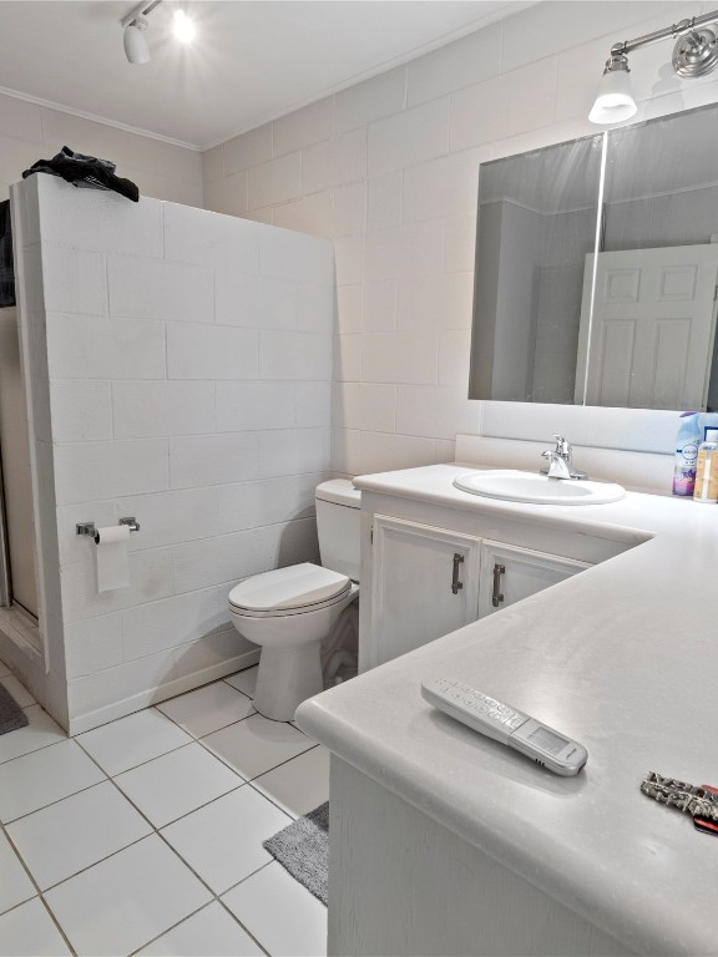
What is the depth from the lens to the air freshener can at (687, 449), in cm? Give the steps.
Opposite edges: (691, 412), (684, 497)
Physical size across the line of sight: about 23.8 cm
Apparent size = sqrt((691 - 684)^2 + (497 - 412)^2) = 85 px
Focal length: about 600 px
Depth = focal length * physical size / apparent size = 600 * 23.8 / 85 = 168.0 cm
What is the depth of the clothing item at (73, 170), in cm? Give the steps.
Opposite edges: (22, 172), (140, 198)
Physical size across the line of sight: about 39.2 cm
Apparent size = sqrt((140 - 22)^2 + (198 - 172)^2) = 121 px
Depth = focal length * physical size / apparent size = 600 * 39.2 / 121 = 194.4 cm
